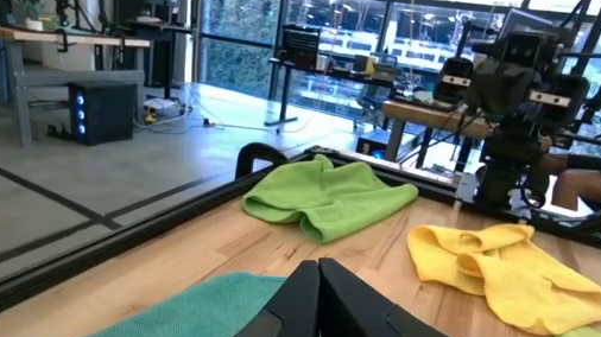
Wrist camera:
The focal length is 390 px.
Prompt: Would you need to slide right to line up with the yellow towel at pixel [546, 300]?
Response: Yes.

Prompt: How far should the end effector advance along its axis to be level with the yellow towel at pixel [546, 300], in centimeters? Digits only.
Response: 27.9

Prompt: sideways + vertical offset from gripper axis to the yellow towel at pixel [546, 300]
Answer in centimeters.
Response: right by 29.4 / down by 19.2

